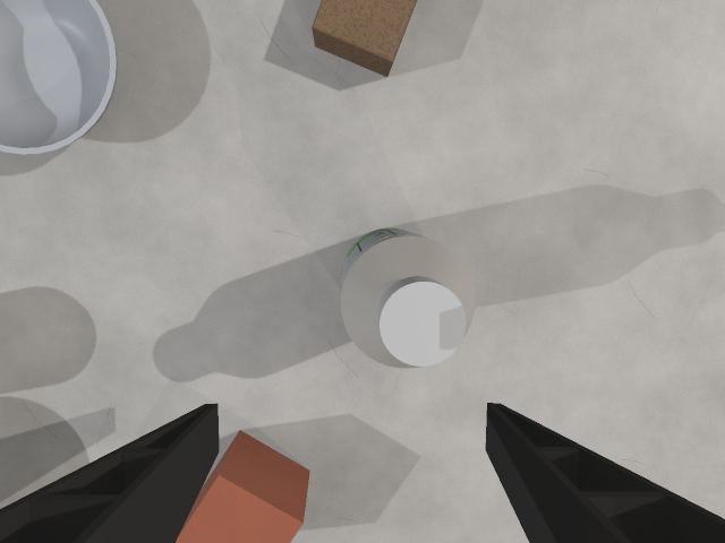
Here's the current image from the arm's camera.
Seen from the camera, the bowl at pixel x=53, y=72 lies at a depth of 26.1 centimetres.
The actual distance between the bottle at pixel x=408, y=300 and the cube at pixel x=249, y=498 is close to 15.4 centimetres.
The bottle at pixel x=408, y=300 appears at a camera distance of 16.4 centimetres.
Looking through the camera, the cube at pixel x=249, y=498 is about 24.7 centimetres away.
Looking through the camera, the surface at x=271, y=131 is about 27.3 centimetres away.
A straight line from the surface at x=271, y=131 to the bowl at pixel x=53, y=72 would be 12.0 centimetres long.
